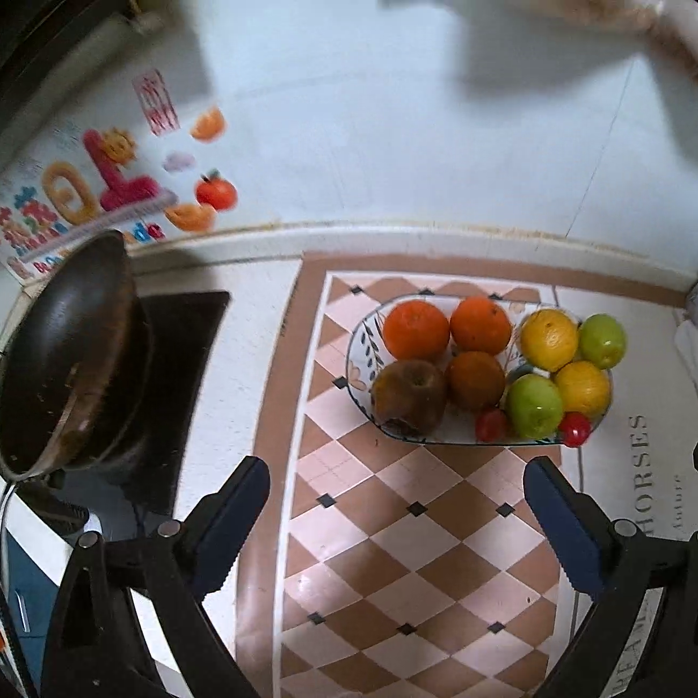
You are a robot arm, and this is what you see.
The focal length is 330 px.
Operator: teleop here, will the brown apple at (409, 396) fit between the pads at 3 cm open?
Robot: No.
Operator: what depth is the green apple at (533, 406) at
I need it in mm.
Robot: 258 mm from the camera.
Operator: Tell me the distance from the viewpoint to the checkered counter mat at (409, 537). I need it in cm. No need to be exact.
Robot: I'd say 27 cm.
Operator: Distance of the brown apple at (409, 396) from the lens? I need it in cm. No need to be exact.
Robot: 26 cm from the camera.
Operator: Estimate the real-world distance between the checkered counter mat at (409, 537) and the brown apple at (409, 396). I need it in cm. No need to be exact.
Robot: I'd say 13 cm.
